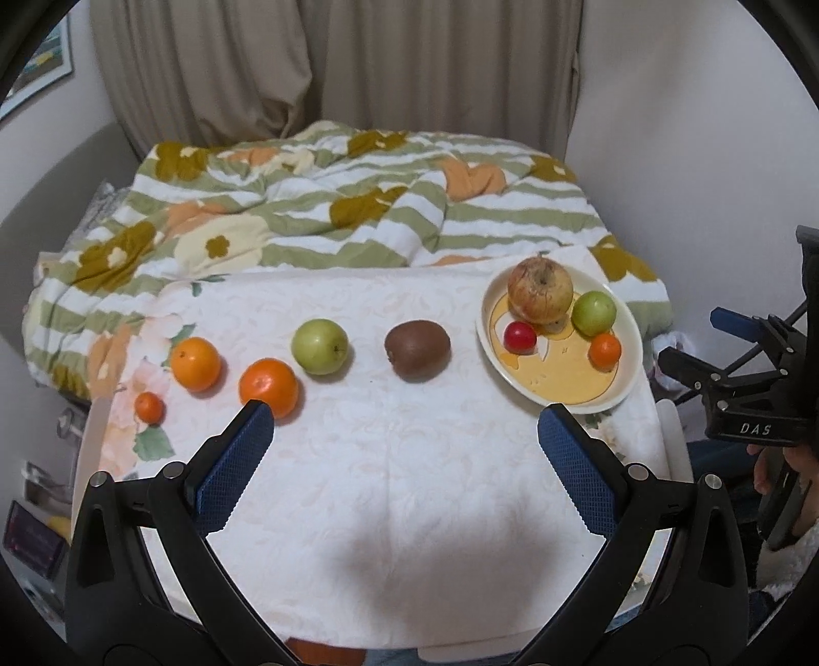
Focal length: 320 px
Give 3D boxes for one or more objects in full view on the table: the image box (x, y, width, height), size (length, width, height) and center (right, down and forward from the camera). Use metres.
- orange fruit: [170, 337, 52, 55], [0.055, 0.046, 0.047], [-0.221, 0.041, 0.279] m
- orange fruit: [588, 332, 34, 40], [0.032, 0.031, 0.038], [0.207, 0.028, 0.297] m
- brown kiwi: [384, 320, 67, 60], [0.057, 0.048, 0.038], [0.009, 0.021, 0.301] m

